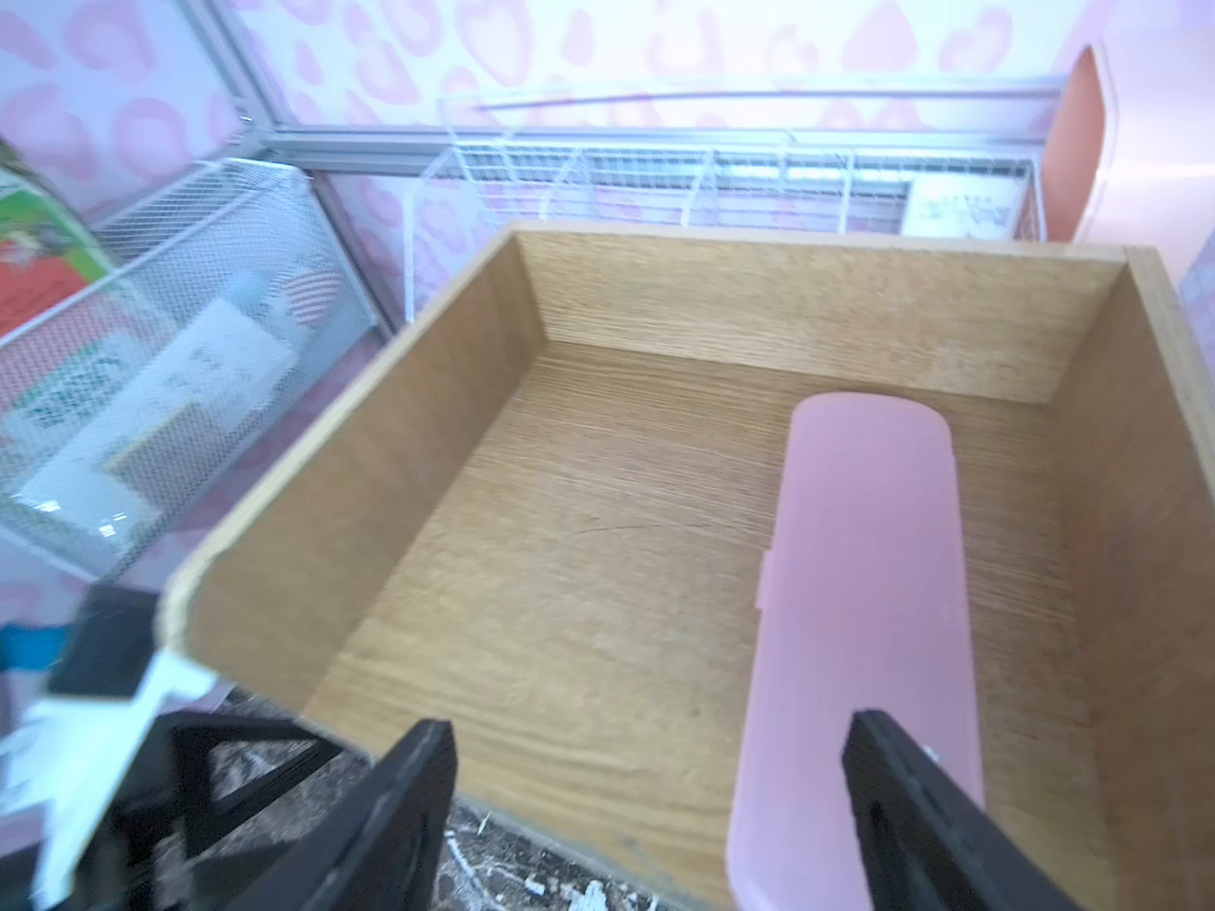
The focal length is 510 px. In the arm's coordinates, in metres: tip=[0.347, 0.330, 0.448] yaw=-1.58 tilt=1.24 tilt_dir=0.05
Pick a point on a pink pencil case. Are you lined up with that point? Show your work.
Pink pencil case: pixel (862, 583)
Spot straight below the gripper: (691, 858)
Gap right in the picture ≈ 0.075 m
Gap up in the picture ≈ 0.082 m
Picture right, in the arm's axes = (cos(yaw), sin(yaw)) = (cos(-1.58), sin(-1.58)) = (-0.009, -1.000)
Picture up, in the arm's axes = (-sin(yaw), cos(yaw)) = (1.000, -0.009)
Move = gap right × picture right + gap up × picture up = 0.075 × (-0.009, -1.000) + 0.082 × (1.000, -0.009) = (0.081, -0.076) m
Target = tip + move = (0.347, 0.330) + (0.081, -0.076) = (0.428, 0.254) m
Distance to move = √(0.081² + (-0.076)²) = 0.111 m
Lined up (within 0.02 m)? 0.111 ≥ 0.02, so no
